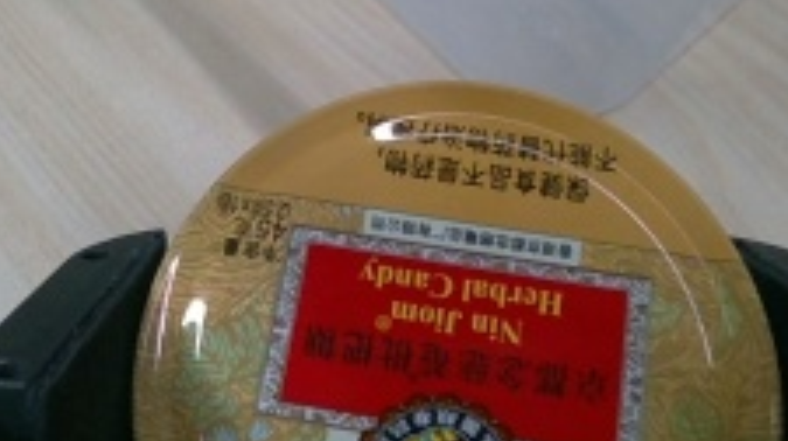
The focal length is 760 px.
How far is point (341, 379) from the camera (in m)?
0.074
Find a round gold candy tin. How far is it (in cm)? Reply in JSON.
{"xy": [460, 411], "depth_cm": 7.3}
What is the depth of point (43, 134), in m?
0.176
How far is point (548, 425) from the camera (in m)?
0.073
